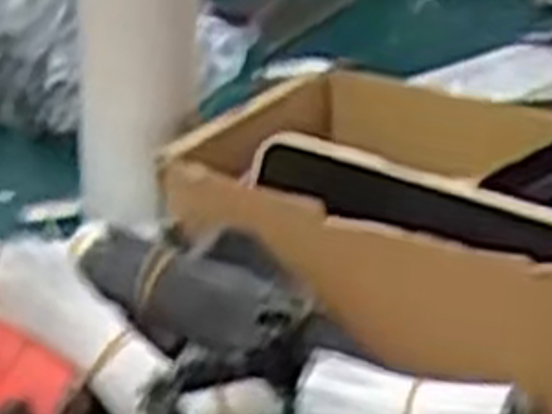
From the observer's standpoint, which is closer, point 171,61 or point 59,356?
point 59,356

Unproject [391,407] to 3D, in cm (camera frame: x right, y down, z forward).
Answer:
(4.7, 8.2, 54.6)

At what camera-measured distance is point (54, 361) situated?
0.544 metres

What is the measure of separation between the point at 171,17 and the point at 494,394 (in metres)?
0.239

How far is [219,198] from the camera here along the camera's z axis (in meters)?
0.609

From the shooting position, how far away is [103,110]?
689 mm

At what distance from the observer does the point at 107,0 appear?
63.4cm

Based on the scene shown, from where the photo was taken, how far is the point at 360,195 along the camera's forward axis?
1.907 feet

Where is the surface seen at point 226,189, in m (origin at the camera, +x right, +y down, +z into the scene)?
(-0.022, -0.008, 0.604)

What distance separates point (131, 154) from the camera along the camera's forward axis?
70.1cm

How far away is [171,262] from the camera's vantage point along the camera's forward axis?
57.4 centimetres

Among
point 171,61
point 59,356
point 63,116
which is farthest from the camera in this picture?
point 63,116

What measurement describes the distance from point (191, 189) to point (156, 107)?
0.082 meters

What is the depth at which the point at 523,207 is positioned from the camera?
0.570 metres

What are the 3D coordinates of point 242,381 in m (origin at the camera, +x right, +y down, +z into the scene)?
(-0.014, 0.075, 0.573)

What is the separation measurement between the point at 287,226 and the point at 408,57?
528 millimetres

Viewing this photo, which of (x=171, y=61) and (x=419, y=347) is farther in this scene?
(x=171, y=61)

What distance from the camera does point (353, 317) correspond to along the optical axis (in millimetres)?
606

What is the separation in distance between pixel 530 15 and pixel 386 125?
21.17 inches

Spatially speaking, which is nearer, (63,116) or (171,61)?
(171,61)

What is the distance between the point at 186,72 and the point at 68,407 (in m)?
0.200

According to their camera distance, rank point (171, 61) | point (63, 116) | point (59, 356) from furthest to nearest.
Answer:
point (63, 116) > point (171, 61) > point (59, 356)

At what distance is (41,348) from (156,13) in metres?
0.182
